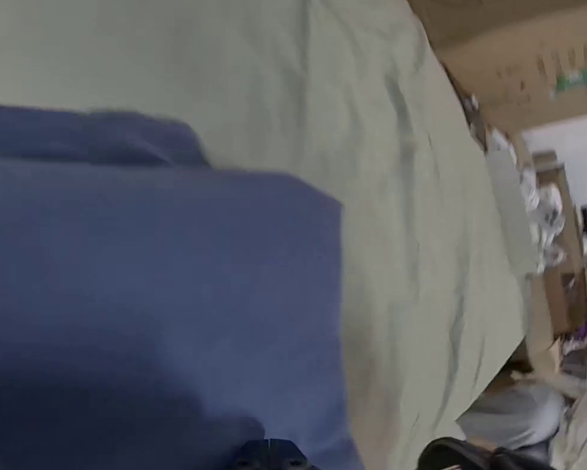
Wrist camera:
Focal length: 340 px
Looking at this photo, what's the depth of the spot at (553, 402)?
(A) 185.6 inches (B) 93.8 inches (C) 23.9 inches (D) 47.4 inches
(C)
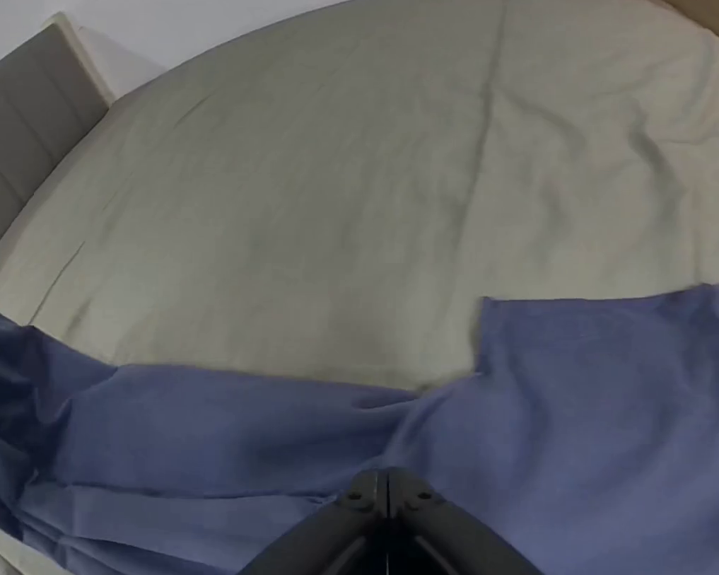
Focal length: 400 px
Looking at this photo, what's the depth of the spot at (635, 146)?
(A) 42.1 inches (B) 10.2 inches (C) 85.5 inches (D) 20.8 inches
(B)
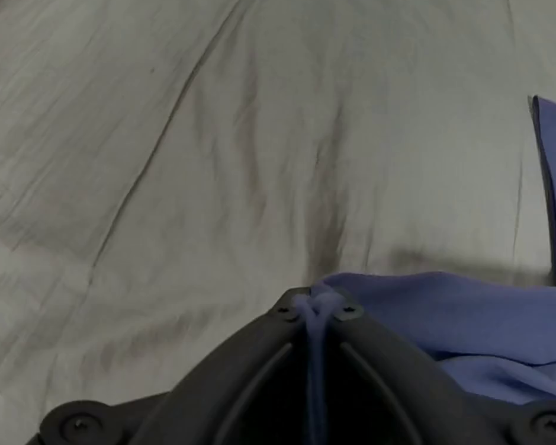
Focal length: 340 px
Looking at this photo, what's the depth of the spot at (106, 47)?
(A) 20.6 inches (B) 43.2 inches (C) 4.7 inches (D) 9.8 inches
(D)
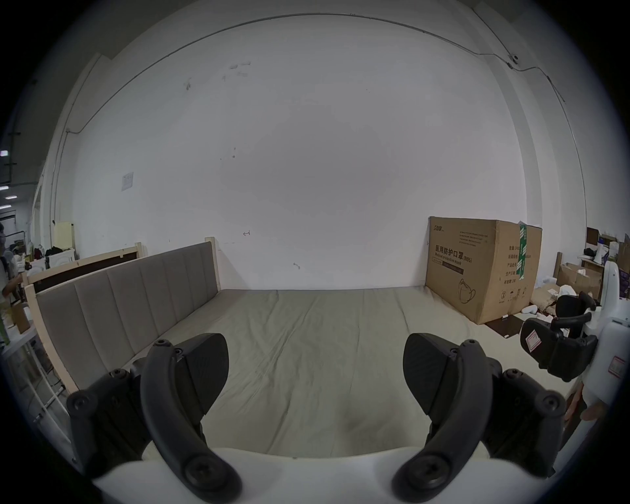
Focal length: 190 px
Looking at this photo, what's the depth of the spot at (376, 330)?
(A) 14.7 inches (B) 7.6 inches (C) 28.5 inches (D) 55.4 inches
(C)
